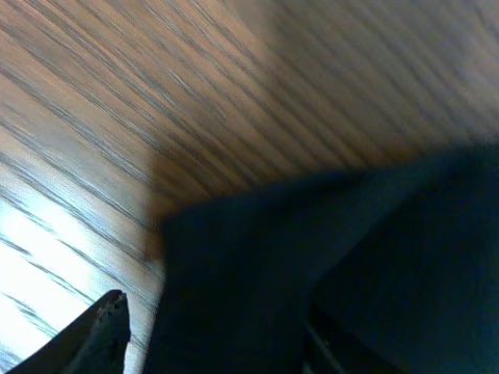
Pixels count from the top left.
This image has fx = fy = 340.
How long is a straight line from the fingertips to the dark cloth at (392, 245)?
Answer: ~2.9 in
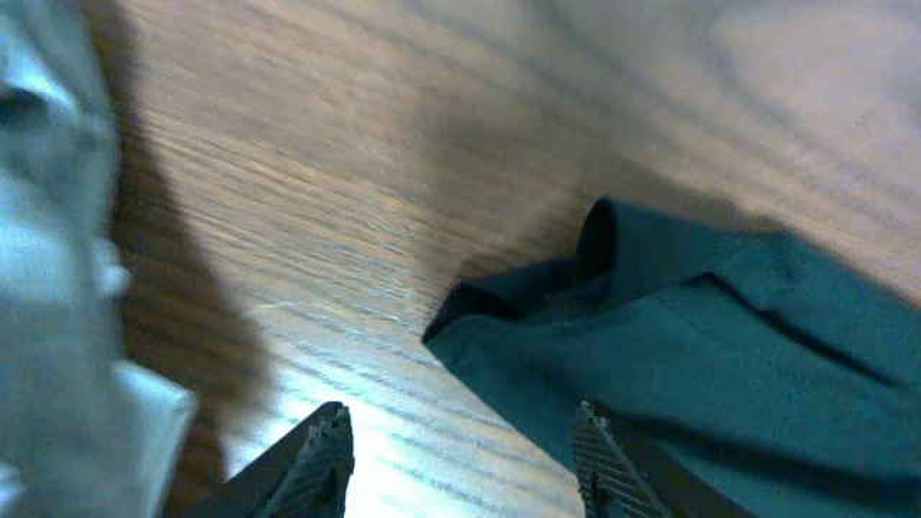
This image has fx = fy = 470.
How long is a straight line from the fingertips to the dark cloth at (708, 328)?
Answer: ~5.2 in
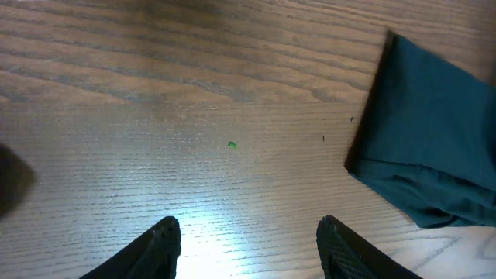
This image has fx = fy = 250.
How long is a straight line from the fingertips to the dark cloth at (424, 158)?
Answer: ~10.8 in
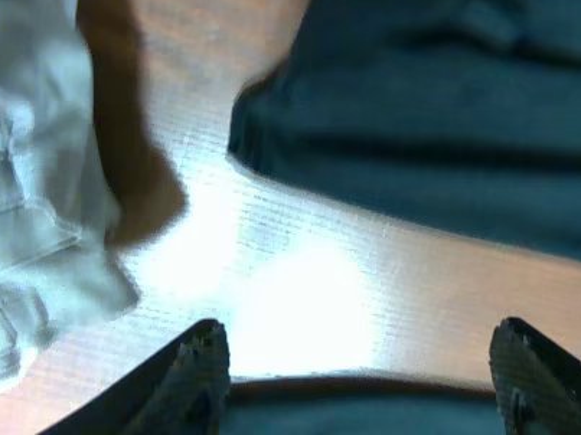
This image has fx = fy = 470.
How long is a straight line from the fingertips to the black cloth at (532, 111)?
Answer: ~6.3 in
